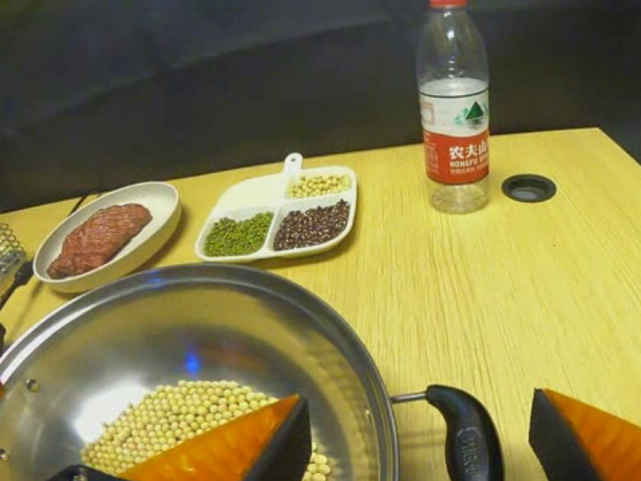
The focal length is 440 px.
In camera coordinates, the spot at pixel <415, 462> has a depth of 198mm.
The estimated distance from the spot at pixel <626, 436> to the spot at pixel <275, 121> is 526mm.
Seen from the camera, of the spot at pixel <375, 27> and the spot at pixel <626, 436> the further one is the spot at pixel <375, 27>.
Going straight from the spot at pixel <281, 6> to the spot at pixel <375, 27> covers 118mm.
